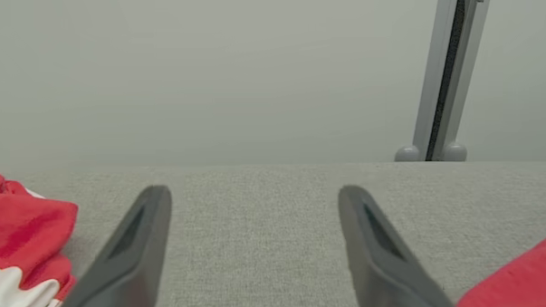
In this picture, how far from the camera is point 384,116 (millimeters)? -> That's 760 mm.
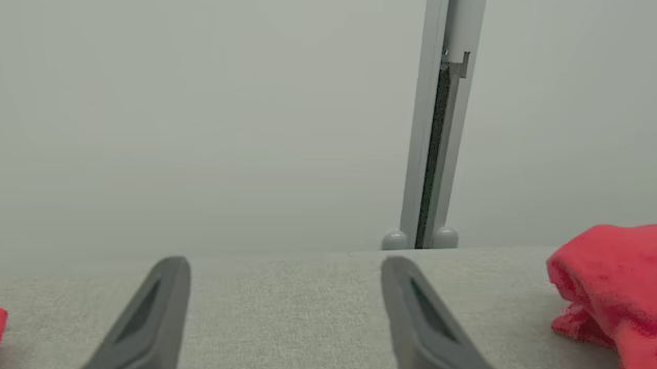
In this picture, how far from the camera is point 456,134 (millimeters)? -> That's 802 mm.
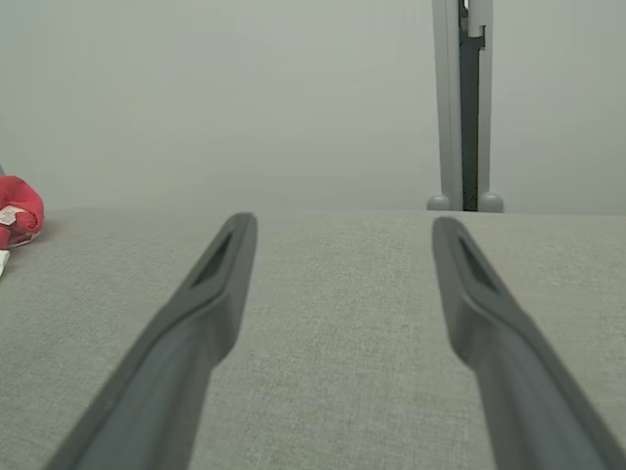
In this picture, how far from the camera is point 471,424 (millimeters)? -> That's 211 mm.
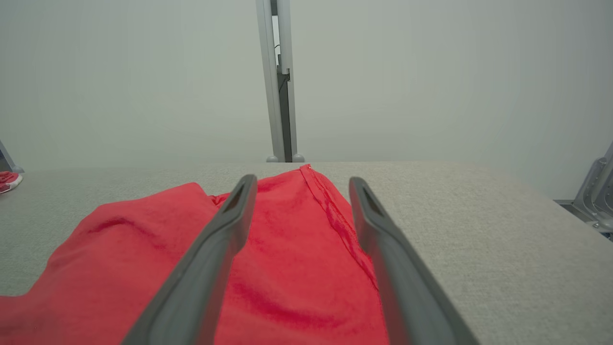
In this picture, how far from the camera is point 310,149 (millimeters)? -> That's 781 mm.
